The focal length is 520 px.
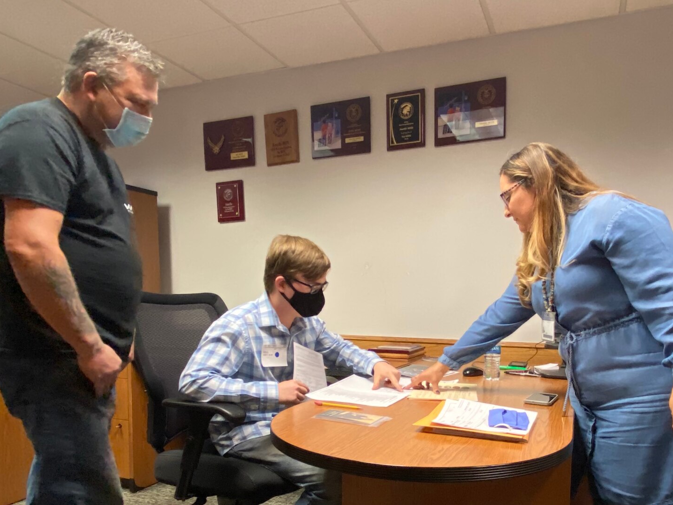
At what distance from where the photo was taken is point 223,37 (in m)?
2.75

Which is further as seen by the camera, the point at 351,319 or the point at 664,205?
the point at 351,319

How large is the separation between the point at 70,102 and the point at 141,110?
14 cm

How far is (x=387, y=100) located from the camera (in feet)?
9.69

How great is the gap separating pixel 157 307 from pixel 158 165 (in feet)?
6.16

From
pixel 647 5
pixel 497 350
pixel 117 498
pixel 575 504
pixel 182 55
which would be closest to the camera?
pixel 117 498

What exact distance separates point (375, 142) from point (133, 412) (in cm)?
196

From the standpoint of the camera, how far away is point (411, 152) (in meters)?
2.92

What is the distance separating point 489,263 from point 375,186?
0.77 metres

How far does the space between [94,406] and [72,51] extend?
2.49 ft

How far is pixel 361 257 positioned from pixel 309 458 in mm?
2031

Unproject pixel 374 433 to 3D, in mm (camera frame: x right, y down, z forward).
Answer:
(86, 410, 1178)

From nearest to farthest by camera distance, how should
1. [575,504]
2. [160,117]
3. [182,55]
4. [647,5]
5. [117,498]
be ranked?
[117,498]
[575,504]
[647,5]
[182,55]
[160,117]

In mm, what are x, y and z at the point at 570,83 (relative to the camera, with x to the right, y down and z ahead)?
(1183, -853, 2623)

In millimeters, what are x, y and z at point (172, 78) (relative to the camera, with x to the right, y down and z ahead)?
(-1046, -1112, 3330)

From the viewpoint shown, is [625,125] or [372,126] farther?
[372,126]

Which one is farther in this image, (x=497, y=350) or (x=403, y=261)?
(x=403, y=261)

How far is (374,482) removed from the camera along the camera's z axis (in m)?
1.17

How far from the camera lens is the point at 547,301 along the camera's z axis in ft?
4.35

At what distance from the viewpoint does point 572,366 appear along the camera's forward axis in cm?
127

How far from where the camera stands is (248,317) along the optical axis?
1.68 meters

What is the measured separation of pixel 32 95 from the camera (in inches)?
140

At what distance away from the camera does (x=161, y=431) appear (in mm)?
1709
